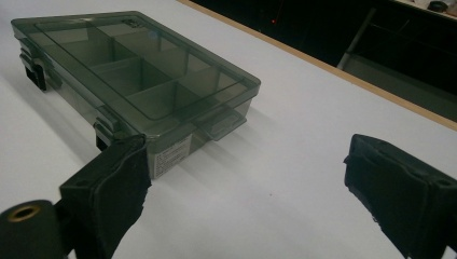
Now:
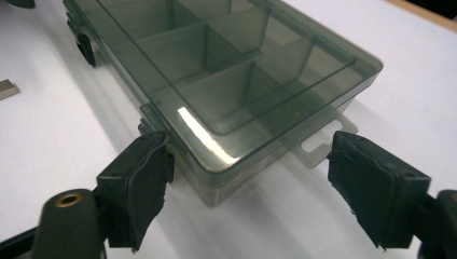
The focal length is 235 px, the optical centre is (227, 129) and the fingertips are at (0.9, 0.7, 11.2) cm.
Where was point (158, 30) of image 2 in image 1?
[103, 61]
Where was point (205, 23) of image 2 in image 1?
[140, 57]
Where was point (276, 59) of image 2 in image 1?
[193, 80]
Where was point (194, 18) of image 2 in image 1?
[132, 54]
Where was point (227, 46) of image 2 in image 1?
[158, 72]
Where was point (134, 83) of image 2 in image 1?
[90, 94]
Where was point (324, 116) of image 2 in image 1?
[224, 111]
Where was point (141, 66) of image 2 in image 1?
[95, 82]
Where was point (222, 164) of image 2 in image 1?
[156, 134]
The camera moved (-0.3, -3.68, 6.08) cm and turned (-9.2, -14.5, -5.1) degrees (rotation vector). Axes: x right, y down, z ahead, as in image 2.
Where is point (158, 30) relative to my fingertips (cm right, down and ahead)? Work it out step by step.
Same point in image 1: (103, 61)
Lens distortion: small, but there's too little parallax to triangulate reliably
Depth by eye ≈ 19.6 cm
Right of the camera = (x - centre x) · depth / focal length = (158 - 227) · 19.6 / 235 = -5.8 cm
Down from the camera = (y - centre y) · depth / focal length = (30 - 129) · 19.6 / 235 = -8.3 cm
From the fingertips = (right, down, depth) - fingertips = (-5.8, -8.3, 19.6) - (0.9, 0.7, 11.2) = (-6.7, -9.0, 8.4) cm
Between the fingers? no
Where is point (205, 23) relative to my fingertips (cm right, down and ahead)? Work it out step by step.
Same point in image 1: (140, 57)
Lens distortion: small, but there's too little parallax to triangulate reliably
Depth by eye ≈ 16.1 cm
Right of the camera = (x - centre x) · depth / focal length = (205 - 227) · 16.1 / 235 = -1.5 cm
Down from the camera = (y - centre y) · depth / focal length = (23 - 129) · 16.1 / 235 = -7.3 cm
From the fingertips = (right, down, depth) - fingertips = (-1.5, -7.3, 16.1) - (0.9, 0.7, 11.2) = (-2.4, -8.0, 4.9) cm
Between the fingers? no
